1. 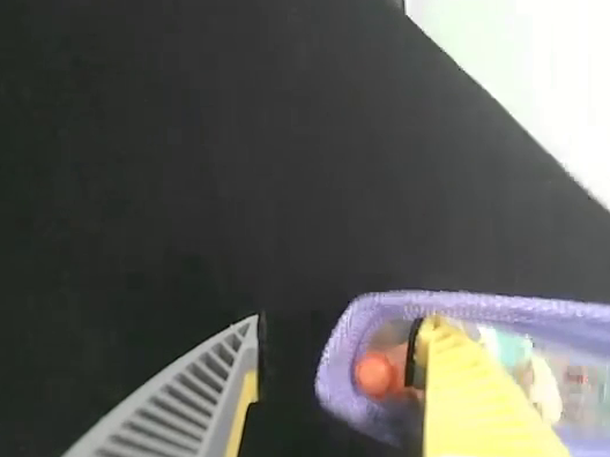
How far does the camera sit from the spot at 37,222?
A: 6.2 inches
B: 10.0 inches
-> A: 6.2 inches
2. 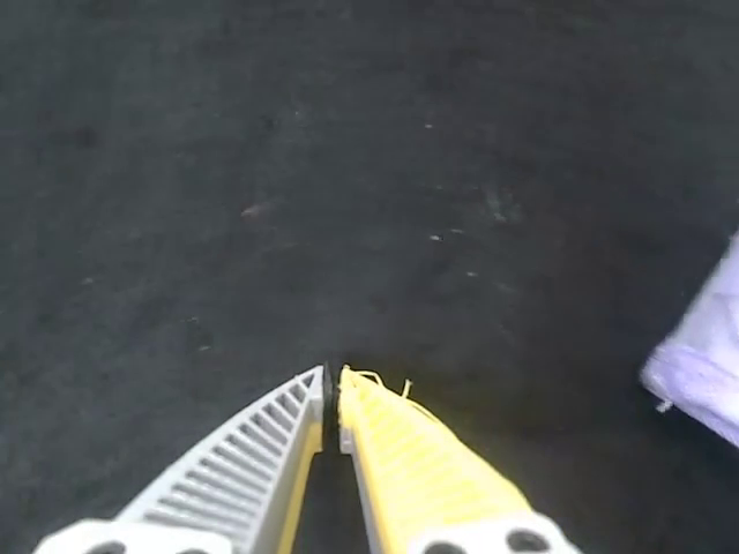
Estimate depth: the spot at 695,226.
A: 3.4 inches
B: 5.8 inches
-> B: 5.8 inches
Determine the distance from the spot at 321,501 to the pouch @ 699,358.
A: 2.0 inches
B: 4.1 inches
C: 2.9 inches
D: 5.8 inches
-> B: 4.1 inches
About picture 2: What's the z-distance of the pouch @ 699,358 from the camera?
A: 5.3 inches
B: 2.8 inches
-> A: 5.3 inches
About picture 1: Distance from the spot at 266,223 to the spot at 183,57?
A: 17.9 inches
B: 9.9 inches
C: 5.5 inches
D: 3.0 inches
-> D: 3.0 inches
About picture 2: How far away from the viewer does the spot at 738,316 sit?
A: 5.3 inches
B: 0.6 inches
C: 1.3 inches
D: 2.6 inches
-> A: 5.3 inches
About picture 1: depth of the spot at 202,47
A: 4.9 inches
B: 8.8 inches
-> B: 8.8 inches
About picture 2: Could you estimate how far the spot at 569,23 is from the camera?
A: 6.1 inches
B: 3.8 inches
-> A: 6.1 inches
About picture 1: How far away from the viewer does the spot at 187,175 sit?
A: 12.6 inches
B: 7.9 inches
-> B: 7.9 inches
